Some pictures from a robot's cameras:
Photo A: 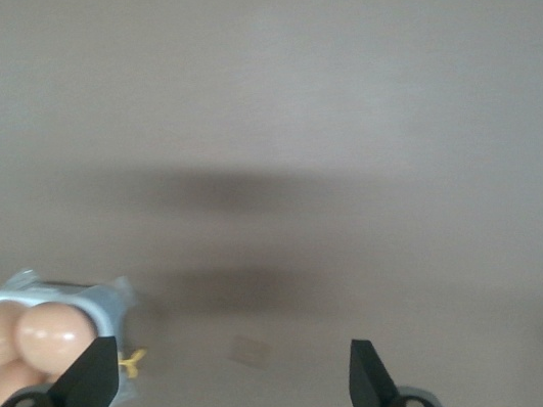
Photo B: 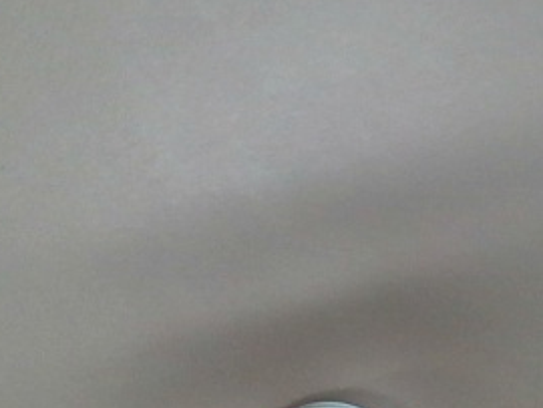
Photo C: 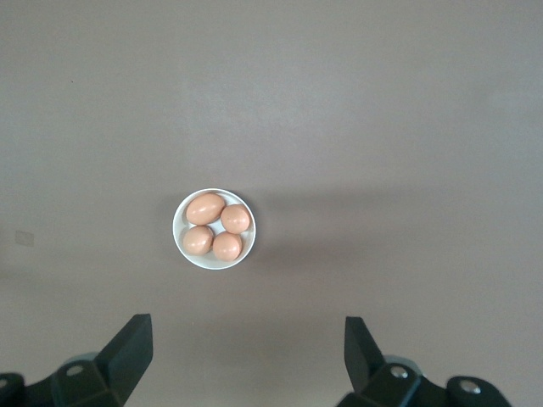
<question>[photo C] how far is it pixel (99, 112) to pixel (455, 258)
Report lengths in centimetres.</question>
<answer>The estimated distance from pixel (455, 258) to pixel (99, 112) is 59.2 centimeters.</answer>
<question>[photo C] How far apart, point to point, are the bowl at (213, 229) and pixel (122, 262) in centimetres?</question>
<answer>The direct distance between the bowl at (213, 229) and pixel (122, 262) works out to 16.5 centimeters.</answer>
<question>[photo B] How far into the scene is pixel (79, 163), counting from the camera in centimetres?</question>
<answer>The distance from the camera to pixel (79, 163) comes out to 45.8 centimeters.</answer>
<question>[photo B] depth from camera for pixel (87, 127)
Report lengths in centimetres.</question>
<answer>Measured from the camera, pixel (87, 127) is 45.6 centimeters away.</answer>
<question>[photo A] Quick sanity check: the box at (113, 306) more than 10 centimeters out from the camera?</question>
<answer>yes</answer>
